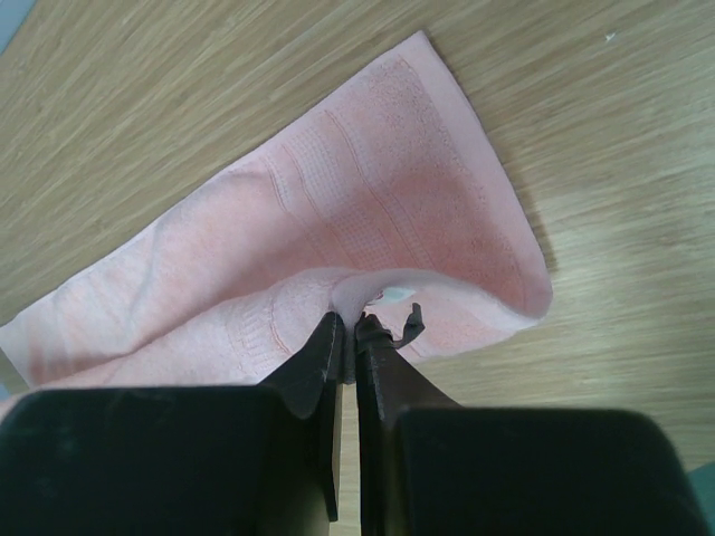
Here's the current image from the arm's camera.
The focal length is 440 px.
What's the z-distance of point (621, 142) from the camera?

20.6 centimeters.

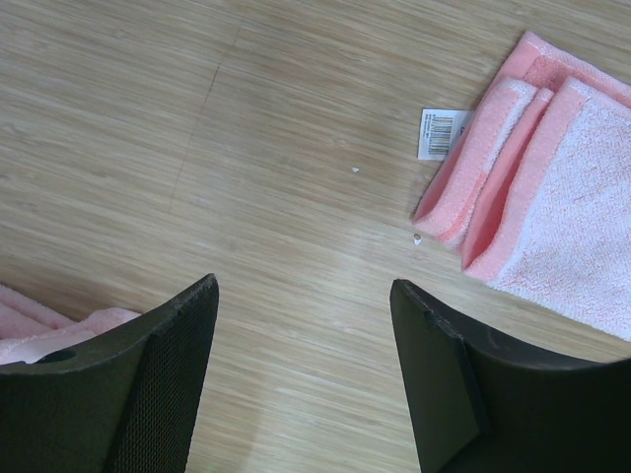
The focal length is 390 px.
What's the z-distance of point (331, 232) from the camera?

26.2 centimeters.

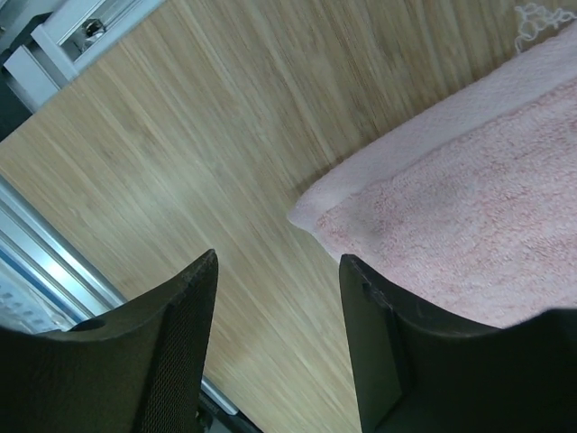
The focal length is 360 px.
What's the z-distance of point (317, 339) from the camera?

21.8 centimeters.

